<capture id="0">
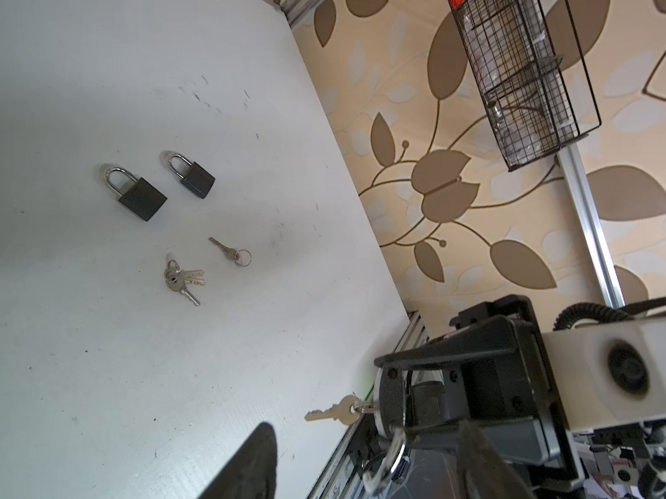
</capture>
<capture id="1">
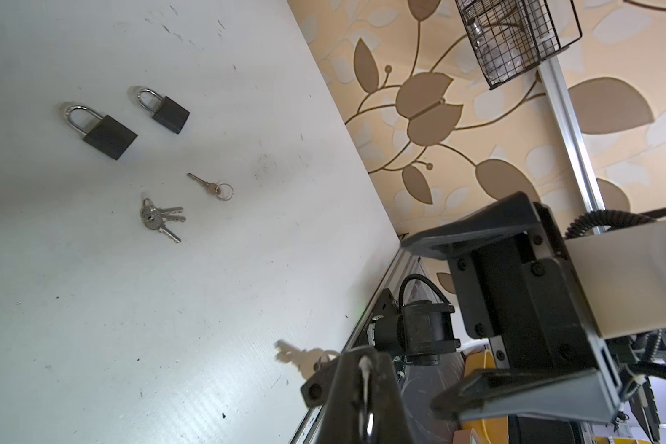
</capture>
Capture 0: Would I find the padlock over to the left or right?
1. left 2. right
1
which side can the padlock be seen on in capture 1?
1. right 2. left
2
